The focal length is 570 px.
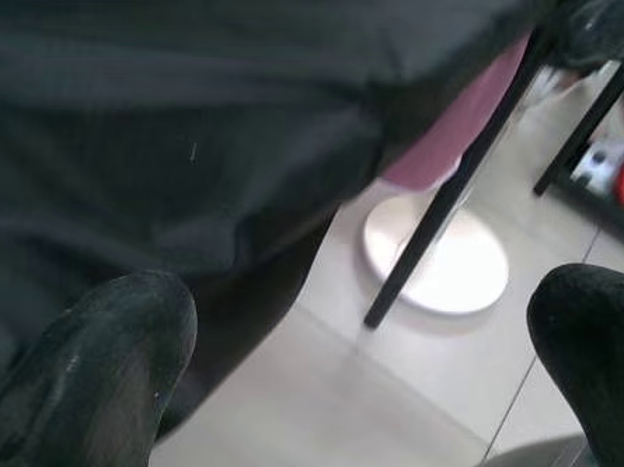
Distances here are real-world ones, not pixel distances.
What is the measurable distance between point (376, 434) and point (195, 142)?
768 millimetres

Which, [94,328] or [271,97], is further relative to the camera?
[271,97]

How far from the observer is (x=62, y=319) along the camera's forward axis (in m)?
0.077

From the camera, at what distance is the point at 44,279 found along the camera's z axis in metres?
0.136

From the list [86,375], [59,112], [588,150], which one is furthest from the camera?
[588,150]

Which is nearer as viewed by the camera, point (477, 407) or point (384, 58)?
point (384, 58)

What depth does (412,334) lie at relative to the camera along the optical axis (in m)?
0.993

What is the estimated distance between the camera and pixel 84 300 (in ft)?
0.268

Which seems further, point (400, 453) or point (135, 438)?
point (400, 453)

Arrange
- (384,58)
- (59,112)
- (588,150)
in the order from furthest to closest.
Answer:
(588,150), (384,58), (59,112)

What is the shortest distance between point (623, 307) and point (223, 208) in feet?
0.398

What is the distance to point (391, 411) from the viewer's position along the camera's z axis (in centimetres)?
88.9

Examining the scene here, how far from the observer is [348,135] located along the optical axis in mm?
226

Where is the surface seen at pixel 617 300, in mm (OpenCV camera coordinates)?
(44, 10, 82)

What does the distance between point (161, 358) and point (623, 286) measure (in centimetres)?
7.0

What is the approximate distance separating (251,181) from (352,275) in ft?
2.893

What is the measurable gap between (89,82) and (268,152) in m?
0.063

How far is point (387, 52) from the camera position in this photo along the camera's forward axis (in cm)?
25.6

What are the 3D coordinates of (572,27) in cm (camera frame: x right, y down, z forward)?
(10.5, -8.3, 23.3)

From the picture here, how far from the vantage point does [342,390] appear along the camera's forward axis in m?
0.899

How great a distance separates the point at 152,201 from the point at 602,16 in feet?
0.624

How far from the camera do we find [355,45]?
0.255 metres

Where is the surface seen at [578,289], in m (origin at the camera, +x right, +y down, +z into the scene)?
(0.043, 0.009, 0.091)
